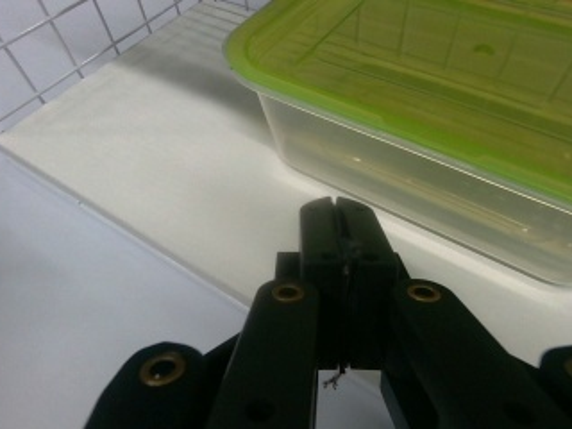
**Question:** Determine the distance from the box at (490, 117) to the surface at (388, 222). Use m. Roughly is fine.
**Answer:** The surface at (388, 222) lies at a distance from the box at (490, 117) of about 0.08 m.

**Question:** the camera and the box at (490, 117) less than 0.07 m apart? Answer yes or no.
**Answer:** no

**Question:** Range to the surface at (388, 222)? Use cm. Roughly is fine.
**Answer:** The depth of the surface at (388, 222) is 15 cm.

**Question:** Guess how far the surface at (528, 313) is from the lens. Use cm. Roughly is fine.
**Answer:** The distance from the camera to the surface at (528, 313) is 13 cm.

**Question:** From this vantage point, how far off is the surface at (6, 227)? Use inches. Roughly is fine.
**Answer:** The estimated depth of the surface at (6, 227) from the camera is 7 in.

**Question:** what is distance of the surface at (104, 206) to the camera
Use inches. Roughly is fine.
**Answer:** Relative to the camera, the surface at (104, 206) sits at a depth of 6 in.

